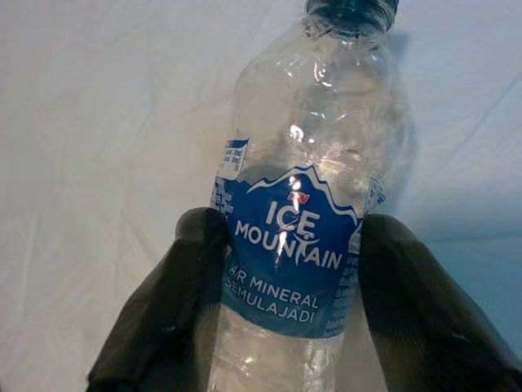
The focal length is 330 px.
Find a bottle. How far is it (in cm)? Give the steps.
Location: (316, 146)
Endpoints: (216, 175), (368, 210)
Span in the image = sqrt((368 - 216)**2 + (210 - 175)**2) = 156 px
Physical span ~ 4.6 cm
Distance = focal length * physical span / span in the image = 330 * 4.6 / 156 = 9.7 cm
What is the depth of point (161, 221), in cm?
17.5
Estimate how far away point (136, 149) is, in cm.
20.1
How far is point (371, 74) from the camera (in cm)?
10.2
